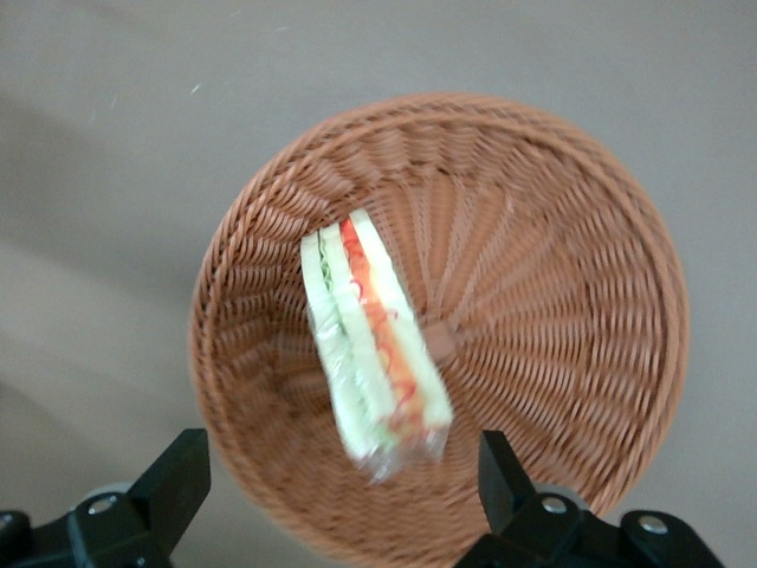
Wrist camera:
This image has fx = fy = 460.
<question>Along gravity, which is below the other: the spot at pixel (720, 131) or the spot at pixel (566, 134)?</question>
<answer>The spot at pixel (720, 131)</answer>
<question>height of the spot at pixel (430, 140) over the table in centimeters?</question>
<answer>3.5 centimetres</answer>
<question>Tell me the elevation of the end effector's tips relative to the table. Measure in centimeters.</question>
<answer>16.2 centimetres</answer>
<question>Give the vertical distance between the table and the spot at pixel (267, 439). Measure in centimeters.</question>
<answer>3.6 centimetres</answer>
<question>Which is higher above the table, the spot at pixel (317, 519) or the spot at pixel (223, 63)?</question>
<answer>The spot at pixel (317, 519)</answer>
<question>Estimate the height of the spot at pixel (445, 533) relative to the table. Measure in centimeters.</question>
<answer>3.6 centimetres</answer>
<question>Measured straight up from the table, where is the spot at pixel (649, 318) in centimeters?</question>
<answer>4.0 centimetres</answer>
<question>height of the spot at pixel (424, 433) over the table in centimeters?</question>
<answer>13.1 centimetres</answer>
